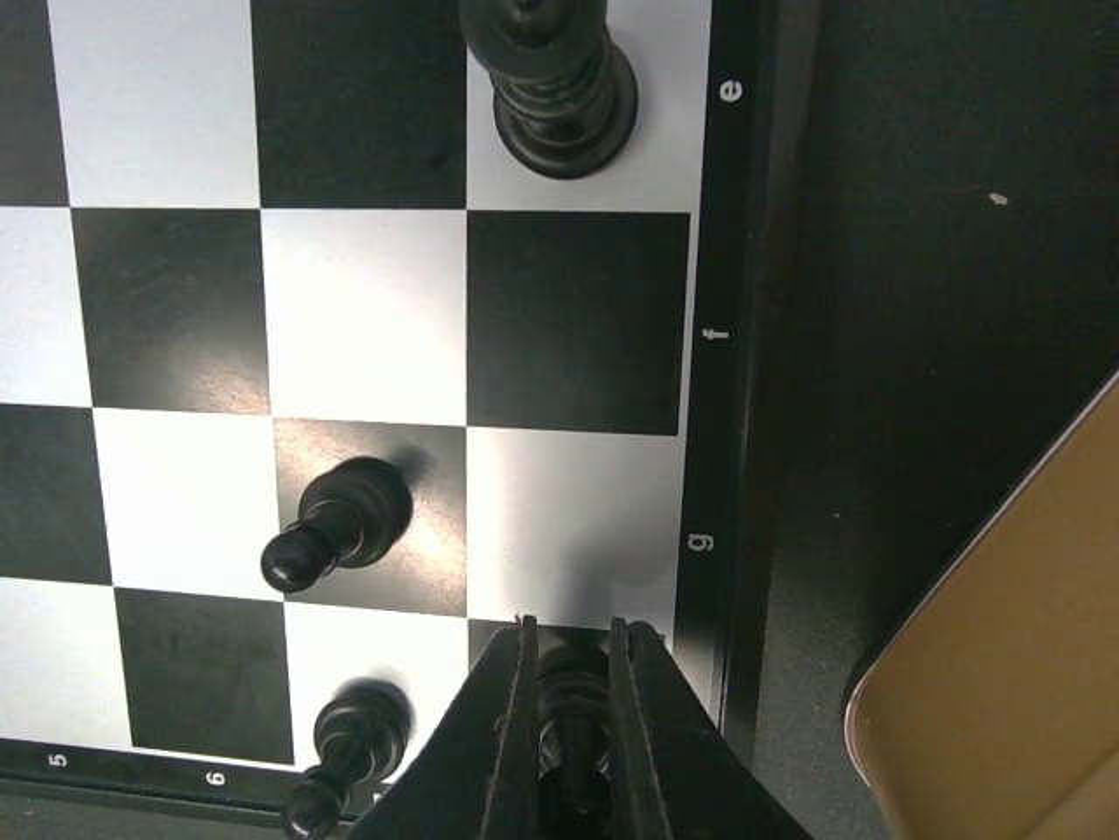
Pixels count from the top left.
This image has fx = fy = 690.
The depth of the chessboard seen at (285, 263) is 4.0 inches.
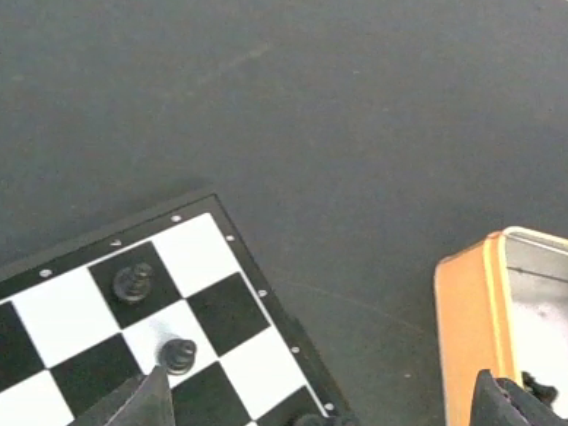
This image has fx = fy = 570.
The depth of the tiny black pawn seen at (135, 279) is 9.3 inches.
